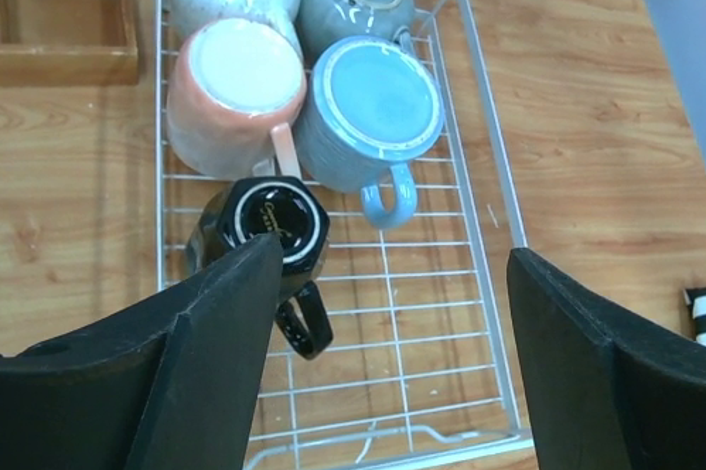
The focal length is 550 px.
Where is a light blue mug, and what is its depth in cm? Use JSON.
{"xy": [374, 112], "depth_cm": 39.0}
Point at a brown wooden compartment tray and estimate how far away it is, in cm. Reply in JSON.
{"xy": [65, 33], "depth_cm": 44.7}
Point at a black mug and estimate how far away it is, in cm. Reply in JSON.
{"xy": [279, 204], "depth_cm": 30.4}
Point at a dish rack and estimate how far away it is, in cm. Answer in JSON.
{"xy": [408, 394], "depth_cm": 45.9}
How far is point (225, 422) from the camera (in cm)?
10.5
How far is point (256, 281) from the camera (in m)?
0.126
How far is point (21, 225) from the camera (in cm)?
38.6
